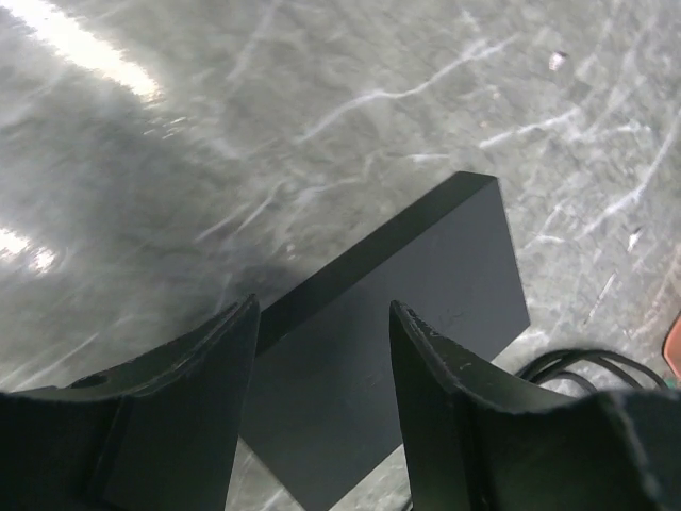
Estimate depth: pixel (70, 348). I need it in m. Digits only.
0.148
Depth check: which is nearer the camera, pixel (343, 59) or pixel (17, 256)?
pixel (17, 256)
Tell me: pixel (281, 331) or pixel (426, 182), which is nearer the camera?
pixel (281, 331)
